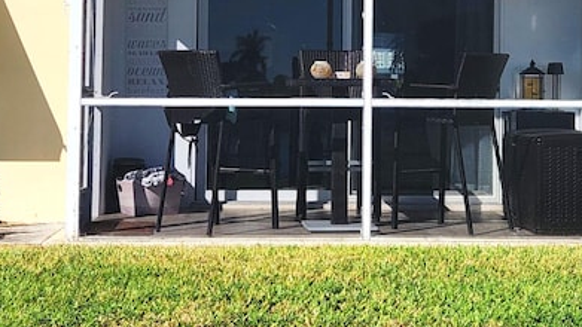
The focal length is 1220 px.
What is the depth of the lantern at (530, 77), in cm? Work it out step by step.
Edges: (532, 60), (530, 99)
True size ≈ 34.4 cm
Size in pixels = √((532 - 530)² + (99 - 60)²) = 39 px
Distance from the camera = focal length · true size / size in pixels = 1220 · 34.4 / 39 = 1076.1 cm
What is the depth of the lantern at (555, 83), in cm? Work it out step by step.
Edges: (554, 61), (554, 99)
True size ≈ 33.8 cm
Size in pixels = 99 - 61 = 38 px
Distance from the camera = focal length · true size / size in pixels = 1220 · 33.8 / 38 = 1085.2 cm
